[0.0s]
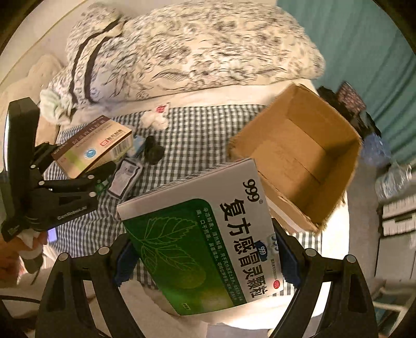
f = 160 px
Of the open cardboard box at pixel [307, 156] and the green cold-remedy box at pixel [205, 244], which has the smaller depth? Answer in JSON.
{"estimate": "green cold-remedy box"}

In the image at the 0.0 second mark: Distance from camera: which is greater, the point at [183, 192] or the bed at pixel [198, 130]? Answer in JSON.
{"estimate": "bed at pixel [198, 130]"}

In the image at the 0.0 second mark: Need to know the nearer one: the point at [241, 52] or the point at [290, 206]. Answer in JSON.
{"estimate": "point at [290, 206]"}

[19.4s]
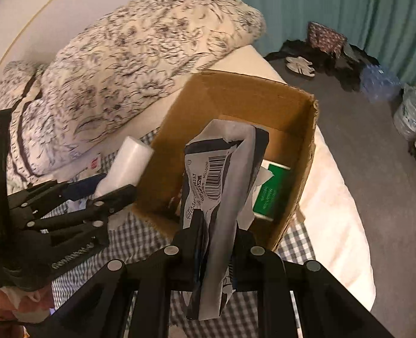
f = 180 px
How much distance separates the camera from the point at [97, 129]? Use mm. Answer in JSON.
{"estimate_mm": 444}

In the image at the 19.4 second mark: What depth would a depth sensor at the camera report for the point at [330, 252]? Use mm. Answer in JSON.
{"estimate_mm": 246}

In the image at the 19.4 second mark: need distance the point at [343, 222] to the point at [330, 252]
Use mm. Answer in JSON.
{"estimate_mm": 62}

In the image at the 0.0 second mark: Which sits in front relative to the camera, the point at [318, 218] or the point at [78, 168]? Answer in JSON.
{"estimate": "point at [78, 168]"}

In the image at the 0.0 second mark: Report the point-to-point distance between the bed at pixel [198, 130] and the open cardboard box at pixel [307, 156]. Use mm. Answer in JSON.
{"estimate_mm": 303}

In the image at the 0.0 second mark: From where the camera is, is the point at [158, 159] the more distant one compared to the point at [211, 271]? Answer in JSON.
{"estimate": true}

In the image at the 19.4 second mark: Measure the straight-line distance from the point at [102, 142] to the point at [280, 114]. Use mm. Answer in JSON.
{"estimate_mm": 486}

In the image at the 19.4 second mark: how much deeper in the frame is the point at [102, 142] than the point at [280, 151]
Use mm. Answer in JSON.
{"estimate_mm": 156}

